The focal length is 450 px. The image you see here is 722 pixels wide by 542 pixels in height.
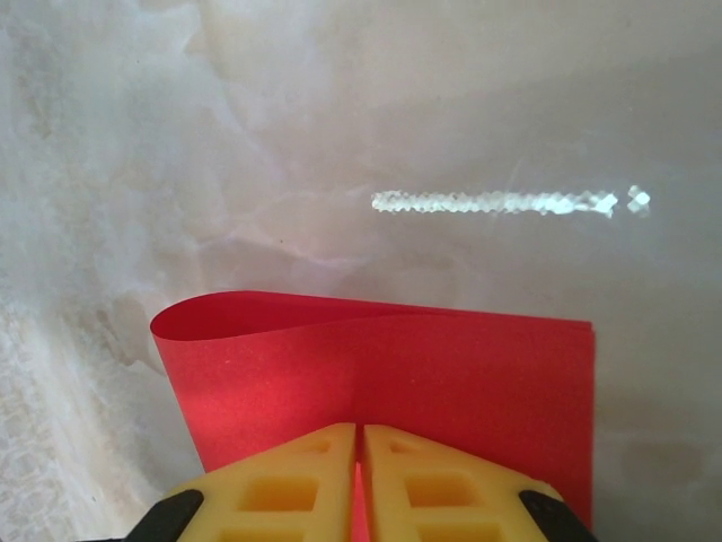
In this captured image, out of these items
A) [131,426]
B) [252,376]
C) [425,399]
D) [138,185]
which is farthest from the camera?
[131,426]

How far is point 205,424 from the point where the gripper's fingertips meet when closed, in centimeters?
4.8

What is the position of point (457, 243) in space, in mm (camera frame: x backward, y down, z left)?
(-70, -5, -15)

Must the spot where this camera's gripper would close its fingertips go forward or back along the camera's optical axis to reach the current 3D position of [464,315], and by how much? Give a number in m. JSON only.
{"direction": "back", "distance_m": 0.022}

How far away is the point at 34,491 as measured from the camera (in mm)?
296

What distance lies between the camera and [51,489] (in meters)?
0.27

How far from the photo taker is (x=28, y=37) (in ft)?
0.48

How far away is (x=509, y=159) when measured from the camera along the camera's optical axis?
6.3 cm

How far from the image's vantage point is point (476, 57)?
2.45 inches

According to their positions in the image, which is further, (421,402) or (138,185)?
(138,185)

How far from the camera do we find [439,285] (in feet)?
0.24

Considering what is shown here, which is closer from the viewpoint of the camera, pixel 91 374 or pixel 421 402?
pixel 421 402

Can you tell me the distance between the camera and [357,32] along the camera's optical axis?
7.3 cm

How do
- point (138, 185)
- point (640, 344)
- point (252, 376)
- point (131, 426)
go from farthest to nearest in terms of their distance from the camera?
point (131, 426)
point (138, 185)
point (252, 376)
point (640, 344)

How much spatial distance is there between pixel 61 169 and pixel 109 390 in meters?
0.08

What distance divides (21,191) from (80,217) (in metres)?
0.05

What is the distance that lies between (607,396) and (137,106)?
12.5cm

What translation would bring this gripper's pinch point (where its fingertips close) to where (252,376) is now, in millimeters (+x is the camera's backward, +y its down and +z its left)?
(-8, -12, 26)

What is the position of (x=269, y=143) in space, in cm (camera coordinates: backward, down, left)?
(-9.0, -2.7, 1.9)

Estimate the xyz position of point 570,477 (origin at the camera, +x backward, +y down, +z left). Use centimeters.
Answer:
(-6.7, 3.1, -3.2)

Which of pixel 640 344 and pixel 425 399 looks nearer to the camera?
pixel 640 344

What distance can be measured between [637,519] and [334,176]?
0.237 feet

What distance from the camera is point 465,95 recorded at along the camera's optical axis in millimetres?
64

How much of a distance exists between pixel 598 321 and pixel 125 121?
12.5 centimetres

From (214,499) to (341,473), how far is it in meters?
0.02

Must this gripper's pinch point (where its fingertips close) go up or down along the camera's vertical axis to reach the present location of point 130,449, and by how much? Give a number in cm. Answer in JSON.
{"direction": "down", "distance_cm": 3.4}

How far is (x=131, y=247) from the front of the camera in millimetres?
136
